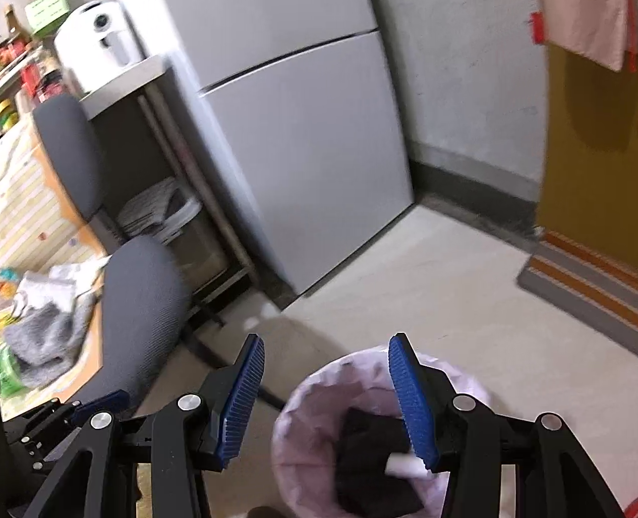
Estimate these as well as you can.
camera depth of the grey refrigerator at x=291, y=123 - 639 mm.
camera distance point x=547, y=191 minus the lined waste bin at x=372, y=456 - 179 mm.
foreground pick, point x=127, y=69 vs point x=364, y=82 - Point x=127, y=69.
